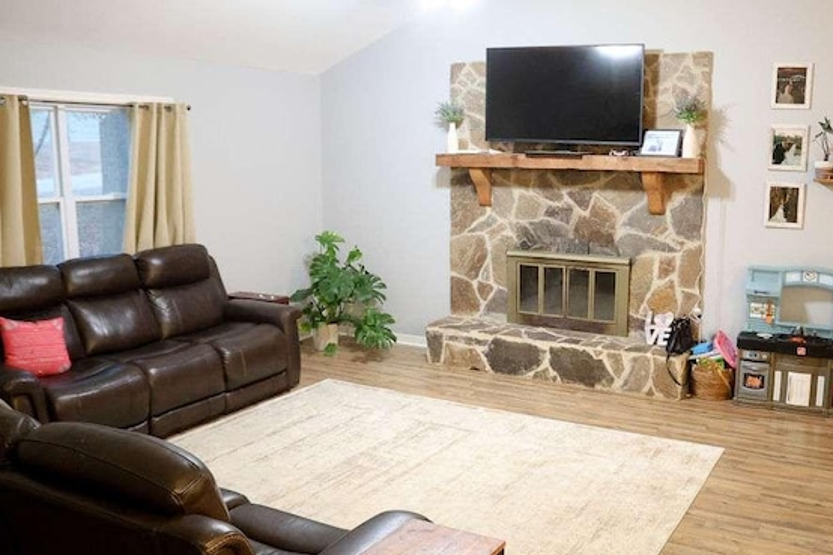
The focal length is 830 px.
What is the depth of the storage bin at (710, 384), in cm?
556.2
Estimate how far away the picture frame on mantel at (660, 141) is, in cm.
576.2
